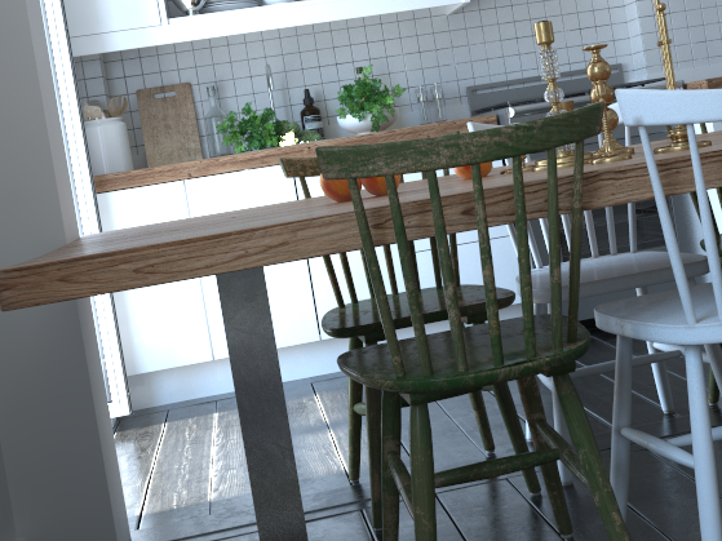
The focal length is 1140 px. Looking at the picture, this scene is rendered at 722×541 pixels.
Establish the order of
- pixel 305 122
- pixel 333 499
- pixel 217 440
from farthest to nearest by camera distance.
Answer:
1. pixel 305 122
2. pixel 217 440
3. pixel 333 499

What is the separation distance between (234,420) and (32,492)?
138cm

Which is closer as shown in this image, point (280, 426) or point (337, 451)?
point (280, 426)

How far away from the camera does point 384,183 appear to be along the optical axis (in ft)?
7.70

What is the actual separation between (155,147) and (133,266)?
9.73 ft

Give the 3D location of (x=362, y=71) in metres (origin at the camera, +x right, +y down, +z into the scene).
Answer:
(0.00, -0.78, 4.44)

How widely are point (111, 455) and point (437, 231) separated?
4.05ft

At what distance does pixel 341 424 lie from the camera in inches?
139

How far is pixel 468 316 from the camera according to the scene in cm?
252

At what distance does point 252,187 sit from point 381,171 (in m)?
2.56

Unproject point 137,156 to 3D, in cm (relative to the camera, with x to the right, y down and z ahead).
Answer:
(-91, -47, 466)

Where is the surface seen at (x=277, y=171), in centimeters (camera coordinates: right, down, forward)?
(-31, -37, 423)

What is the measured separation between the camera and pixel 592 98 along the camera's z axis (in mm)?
2431

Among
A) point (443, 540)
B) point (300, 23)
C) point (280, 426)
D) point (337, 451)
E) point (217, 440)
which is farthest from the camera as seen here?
point (300, 23)

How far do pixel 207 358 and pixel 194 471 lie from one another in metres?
1.03

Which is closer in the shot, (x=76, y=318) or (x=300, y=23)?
(x=76, y=318)

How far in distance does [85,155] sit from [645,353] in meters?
2.00

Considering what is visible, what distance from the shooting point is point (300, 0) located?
15.4 feet

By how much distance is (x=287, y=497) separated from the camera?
6.45ft

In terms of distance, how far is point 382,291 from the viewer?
5.86 feet

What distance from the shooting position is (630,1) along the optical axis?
15.6ft

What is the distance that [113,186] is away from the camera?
416 centimetres

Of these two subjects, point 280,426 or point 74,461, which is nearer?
point 280,426
